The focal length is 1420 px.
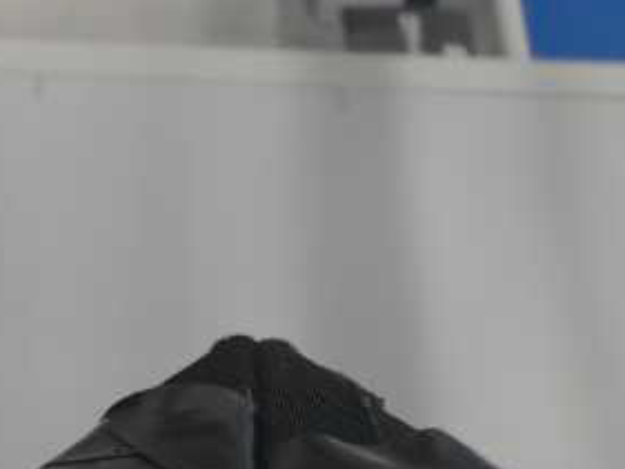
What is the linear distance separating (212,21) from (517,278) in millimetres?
222

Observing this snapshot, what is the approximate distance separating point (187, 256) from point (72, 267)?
36 mm

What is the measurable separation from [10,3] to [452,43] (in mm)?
196

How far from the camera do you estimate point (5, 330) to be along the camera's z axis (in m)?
0.414

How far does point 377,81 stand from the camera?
0.486m

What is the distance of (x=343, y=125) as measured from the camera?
1.554 ft

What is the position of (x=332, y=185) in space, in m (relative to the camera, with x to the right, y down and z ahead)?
(0.006, -0.016, 0.459)

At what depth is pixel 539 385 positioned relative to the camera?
0.424 m

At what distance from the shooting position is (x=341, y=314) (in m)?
0.431

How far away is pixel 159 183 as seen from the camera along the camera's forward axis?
0.452m

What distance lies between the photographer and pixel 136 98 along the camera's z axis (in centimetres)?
47.1

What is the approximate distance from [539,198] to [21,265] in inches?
6.60

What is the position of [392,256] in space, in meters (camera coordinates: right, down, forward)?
(0.025, 0.007, 0.446)

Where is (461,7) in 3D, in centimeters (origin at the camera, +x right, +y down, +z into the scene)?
(6.3, -9.6, 61.3)

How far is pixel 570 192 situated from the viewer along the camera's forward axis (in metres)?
0.468

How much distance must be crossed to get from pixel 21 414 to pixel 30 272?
4.9 centimetres

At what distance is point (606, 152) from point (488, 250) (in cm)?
6.0

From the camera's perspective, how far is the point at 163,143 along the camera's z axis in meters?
0.461
